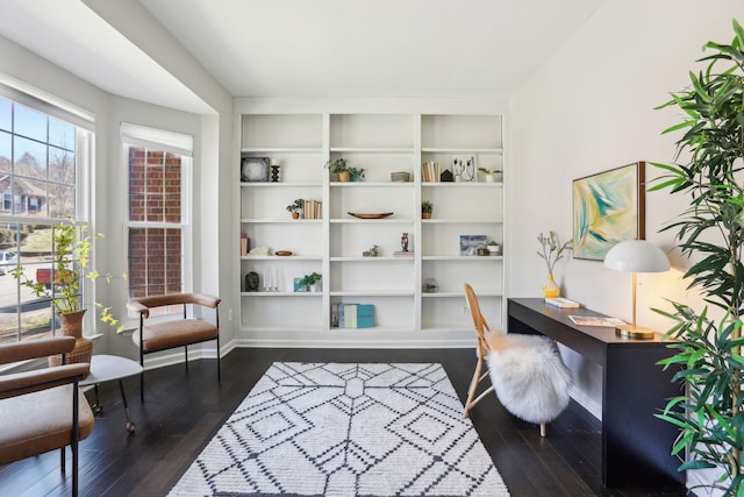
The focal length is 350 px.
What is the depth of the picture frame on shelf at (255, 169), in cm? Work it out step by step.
Edge pixels: (240, 169), (270, 169)
Physical size ≈ 34.3 cm
Apparent size = 270 − 240 = 30 px
Depth = focal length × physical size ÷ apparent size = 350 × 34.3 ÷ 30 = 400.2 cm
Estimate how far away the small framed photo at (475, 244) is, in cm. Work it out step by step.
Edge pixels: (459, 245), (487, 245)
Physical size ≈ 32.3 cm
Apparent size = 487 − 459 = 28 px
Depth = focal length × physical size ÷ apparent size = 350 × 32.3 ÷ 28 = 403.7 cm
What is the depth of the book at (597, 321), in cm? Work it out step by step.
Edge pixels: (570, 320), (626, 323)
Physical size ≈ 34.7 cm
Apparent size = √((626 − 570)² + (323 − 320)²) = 56 px
Depth = focal length × physical size ÷ apparent size = 350 × 34.7 ÷ 56 = 216.9 cm
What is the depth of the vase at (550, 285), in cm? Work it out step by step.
Edge pixels: (550, 272), (550, 298)
Physical size ≈ 20.9 cm
Apparent size = 298 − 272 = 26 px
Depth = focal length × physical size ÷ apparent size = 350 × 20.9 ÷ 26 = 281.3 cm
